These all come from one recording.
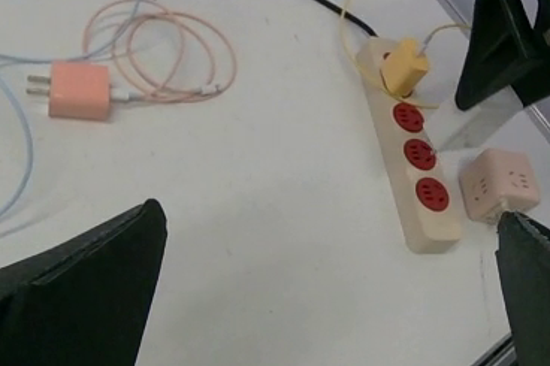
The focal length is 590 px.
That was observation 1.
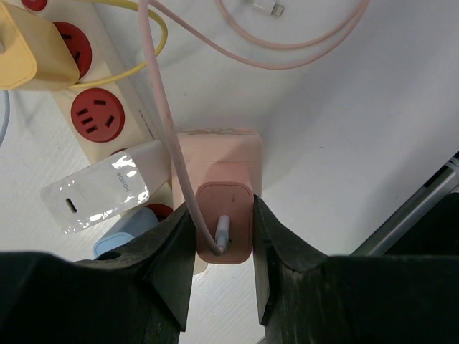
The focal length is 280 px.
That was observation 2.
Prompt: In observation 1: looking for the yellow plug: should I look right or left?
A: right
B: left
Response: A

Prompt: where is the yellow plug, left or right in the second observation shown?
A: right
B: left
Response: B

